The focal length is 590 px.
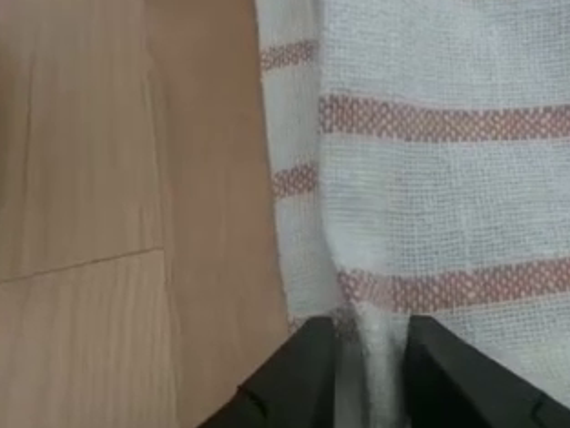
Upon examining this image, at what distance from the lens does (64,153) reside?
143 millimetres

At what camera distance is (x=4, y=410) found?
11.9 cm

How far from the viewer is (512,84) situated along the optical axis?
4.78 inches

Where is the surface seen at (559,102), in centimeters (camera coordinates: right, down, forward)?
(5.6, -2.3, 11.9)

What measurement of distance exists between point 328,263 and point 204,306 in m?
0.027

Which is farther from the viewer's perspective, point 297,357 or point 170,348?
point 170,348

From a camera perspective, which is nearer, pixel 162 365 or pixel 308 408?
pixel 308 408

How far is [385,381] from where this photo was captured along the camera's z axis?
4.01 inches

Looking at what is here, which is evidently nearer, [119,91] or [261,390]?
[261,390]

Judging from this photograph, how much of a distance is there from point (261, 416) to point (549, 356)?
6.1 cm

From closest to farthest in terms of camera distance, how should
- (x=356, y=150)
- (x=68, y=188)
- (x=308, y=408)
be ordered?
(x=308, y=408) → (x=356, y=150) → (x=68, y=188)

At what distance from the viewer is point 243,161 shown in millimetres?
134

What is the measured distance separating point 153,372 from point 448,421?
6.2 centimetres

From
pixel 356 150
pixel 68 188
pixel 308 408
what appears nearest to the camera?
pixel 308 408

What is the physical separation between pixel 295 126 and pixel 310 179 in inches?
0.55

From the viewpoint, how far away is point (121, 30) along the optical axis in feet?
0.510

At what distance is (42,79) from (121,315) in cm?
6.8

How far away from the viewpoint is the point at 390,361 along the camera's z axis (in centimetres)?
10.3

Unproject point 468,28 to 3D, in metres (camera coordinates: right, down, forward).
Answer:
(0.039, -0.040, 0.126)

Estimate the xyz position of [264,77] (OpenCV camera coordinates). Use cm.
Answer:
(-0.5, -3.2, 14.2)

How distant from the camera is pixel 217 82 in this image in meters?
0.144

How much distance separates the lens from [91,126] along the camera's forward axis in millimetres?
145

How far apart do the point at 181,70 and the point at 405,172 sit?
0.064m
